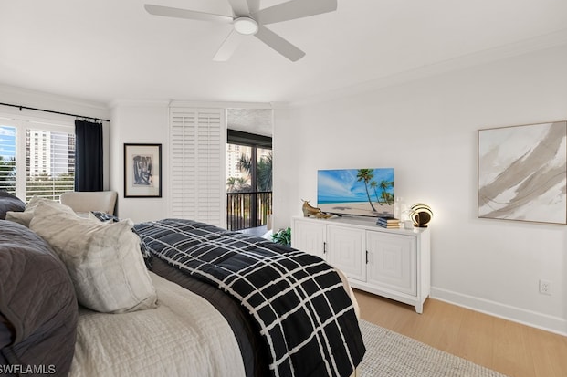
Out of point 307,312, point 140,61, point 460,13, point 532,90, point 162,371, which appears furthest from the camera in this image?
point 140,61

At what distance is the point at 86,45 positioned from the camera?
8.11ft

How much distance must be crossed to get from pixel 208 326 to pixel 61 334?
0.40 m

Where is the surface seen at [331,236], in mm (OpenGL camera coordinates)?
(602, -599, -3276)

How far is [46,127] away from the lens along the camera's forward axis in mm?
3956

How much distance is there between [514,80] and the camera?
8.14 feet

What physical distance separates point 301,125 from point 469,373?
3.47 m

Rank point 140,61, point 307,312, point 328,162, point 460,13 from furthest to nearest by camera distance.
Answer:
point 328,162 → point 140,61 → point 460,13 → point 307,312

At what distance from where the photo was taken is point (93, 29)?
221 centimetres

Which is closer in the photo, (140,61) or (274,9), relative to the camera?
(274,9)

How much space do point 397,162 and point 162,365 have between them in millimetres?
3123

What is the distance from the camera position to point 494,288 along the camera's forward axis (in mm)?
2577

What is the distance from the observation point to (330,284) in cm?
138

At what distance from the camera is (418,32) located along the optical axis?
2.24m

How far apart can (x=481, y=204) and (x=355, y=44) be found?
2.00m

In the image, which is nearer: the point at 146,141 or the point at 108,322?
the point at 108,322

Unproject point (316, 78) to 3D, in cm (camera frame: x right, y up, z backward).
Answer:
(41, 138, -329)

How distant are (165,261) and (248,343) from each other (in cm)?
76

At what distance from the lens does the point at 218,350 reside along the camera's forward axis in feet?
2.94

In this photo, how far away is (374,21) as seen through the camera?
208 centimetres

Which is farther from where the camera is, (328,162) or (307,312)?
(328,162)

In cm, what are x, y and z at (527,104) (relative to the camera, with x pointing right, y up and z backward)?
(225, 78, -242)

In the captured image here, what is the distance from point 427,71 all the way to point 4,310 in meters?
3.59
